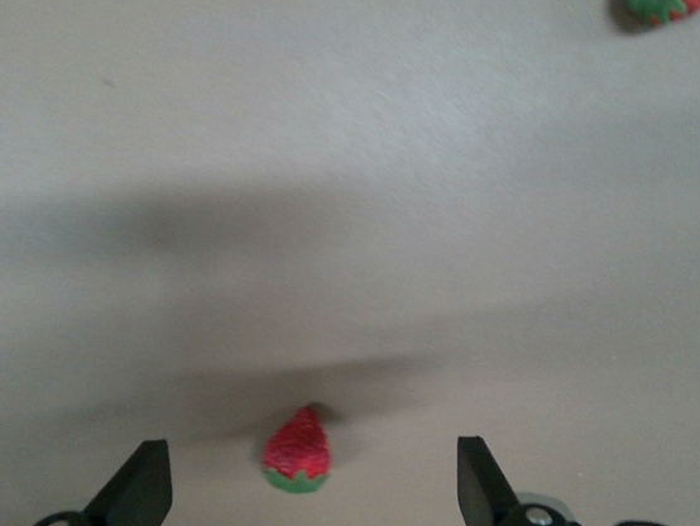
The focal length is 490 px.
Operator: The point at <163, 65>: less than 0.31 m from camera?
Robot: yes
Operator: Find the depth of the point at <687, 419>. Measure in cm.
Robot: The depth is 25.3 cm.
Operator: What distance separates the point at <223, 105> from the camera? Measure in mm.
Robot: The point at <223, 105> sits about 206 mm away.
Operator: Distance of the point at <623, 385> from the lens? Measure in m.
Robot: 0.246 m from the camera.
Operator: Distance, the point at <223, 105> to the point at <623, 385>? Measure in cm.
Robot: ~23.4 cm
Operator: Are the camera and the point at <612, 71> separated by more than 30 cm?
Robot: no
